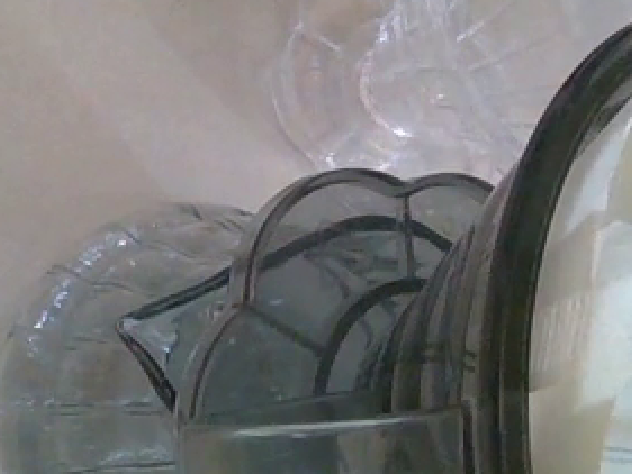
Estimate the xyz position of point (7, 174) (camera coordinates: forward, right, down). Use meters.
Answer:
(0.230, -0.082, -0.017)

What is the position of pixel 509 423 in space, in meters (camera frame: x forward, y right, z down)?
(0.085, 0.018, 0.018)

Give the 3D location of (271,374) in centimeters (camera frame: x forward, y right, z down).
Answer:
(14.4, -0.7, 2.2)

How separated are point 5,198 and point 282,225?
105 mm

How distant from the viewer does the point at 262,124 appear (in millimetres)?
280

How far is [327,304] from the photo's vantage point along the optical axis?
15.3cm

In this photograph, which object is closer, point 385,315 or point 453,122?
point 385,315

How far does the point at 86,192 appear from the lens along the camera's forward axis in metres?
0.24

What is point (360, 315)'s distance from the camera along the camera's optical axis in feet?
0.50

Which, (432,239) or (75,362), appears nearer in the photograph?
(432,239)

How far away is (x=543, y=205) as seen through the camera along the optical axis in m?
0.09

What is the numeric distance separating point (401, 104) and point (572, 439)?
0.788 feet

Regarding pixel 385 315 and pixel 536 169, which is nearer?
pixel 536 169

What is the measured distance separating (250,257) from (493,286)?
0.231 ft

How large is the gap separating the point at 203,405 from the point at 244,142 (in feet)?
0.48

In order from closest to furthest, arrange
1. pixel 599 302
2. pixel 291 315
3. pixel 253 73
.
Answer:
1. pixel 599 302
2. pixel 291 315
3. pixel 253 73

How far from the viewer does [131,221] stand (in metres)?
0.25

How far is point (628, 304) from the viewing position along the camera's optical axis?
0.09m

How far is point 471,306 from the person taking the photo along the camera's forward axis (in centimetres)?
9.4

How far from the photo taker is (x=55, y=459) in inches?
7.89

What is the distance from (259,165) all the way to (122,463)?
0.12 m

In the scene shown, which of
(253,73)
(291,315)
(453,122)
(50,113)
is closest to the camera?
(291,315)

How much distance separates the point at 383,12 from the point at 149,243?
0.431 feet
